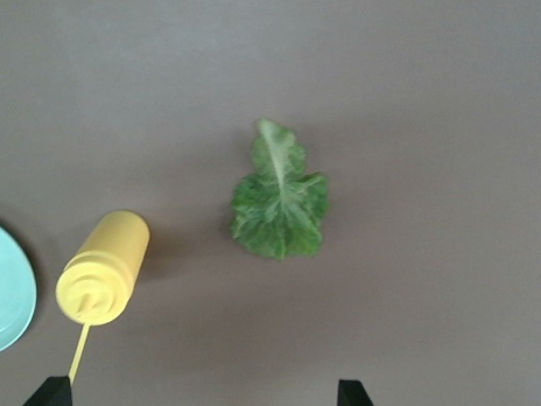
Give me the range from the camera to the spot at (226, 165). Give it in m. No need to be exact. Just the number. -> 0.53
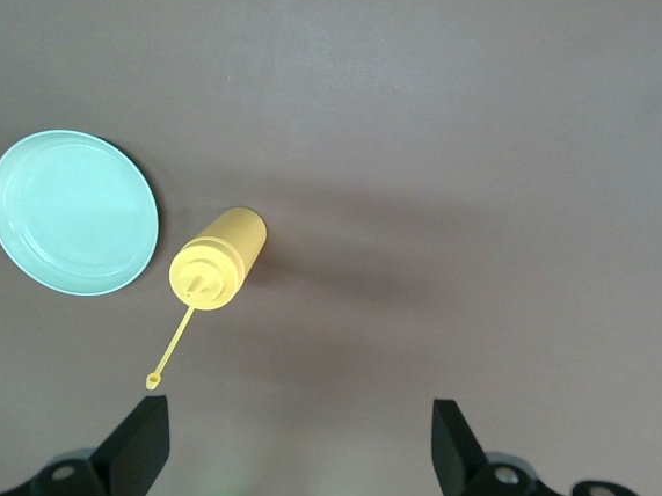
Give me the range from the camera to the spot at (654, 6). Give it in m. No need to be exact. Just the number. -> 0.48
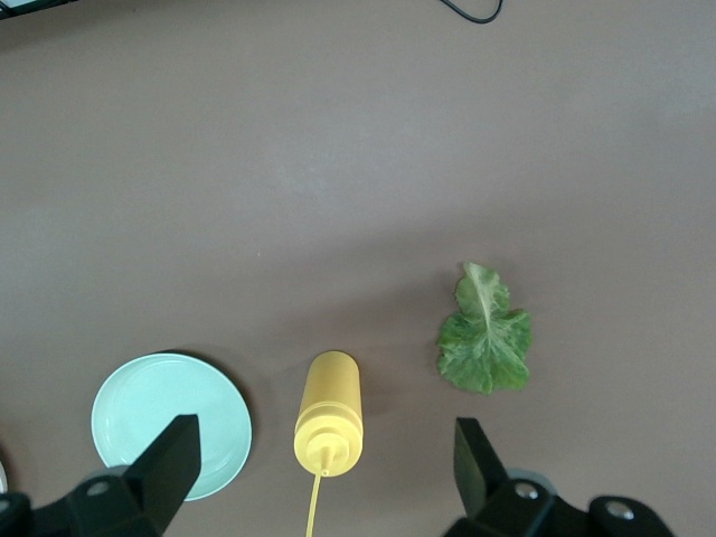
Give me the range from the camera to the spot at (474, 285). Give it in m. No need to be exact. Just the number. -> 0.51
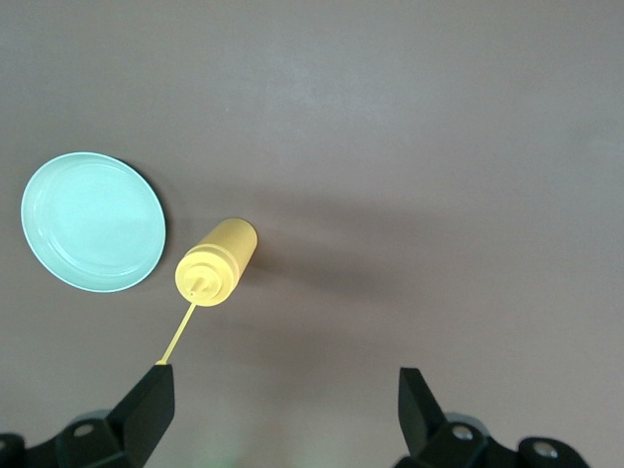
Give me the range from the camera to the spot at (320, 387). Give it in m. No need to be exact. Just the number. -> 0.62
